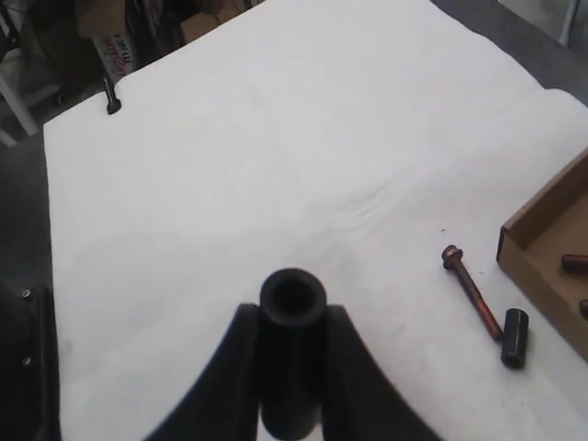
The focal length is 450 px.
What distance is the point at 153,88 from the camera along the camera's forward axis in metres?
0.588

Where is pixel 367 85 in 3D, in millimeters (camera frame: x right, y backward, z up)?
(76, -498, 127)

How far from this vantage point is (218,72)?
1.893 ft

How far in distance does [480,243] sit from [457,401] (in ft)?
0.416

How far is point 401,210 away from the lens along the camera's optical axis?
406mm

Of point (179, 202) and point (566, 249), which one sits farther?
point (179, 202)

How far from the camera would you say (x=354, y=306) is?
0.366 meters

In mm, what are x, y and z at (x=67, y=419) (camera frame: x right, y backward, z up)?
(-189, -374, -178)

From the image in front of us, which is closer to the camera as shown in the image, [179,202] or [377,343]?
[377,343]

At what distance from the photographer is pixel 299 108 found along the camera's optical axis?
0.505 metres

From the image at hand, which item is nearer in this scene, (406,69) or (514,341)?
(514,341)

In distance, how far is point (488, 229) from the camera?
1.230 ft

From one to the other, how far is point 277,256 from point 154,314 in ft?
0.399

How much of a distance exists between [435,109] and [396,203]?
0.115 metres

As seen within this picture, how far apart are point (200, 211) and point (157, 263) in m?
0.065

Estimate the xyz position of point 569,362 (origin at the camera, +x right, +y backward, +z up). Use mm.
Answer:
(178, -300, -105)

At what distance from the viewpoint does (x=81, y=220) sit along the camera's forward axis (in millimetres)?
487

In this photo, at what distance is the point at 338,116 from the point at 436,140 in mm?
107

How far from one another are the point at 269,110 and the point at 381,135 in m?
0.136

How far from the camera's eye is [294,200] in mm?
439

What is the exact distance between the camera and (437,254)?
0.374 m
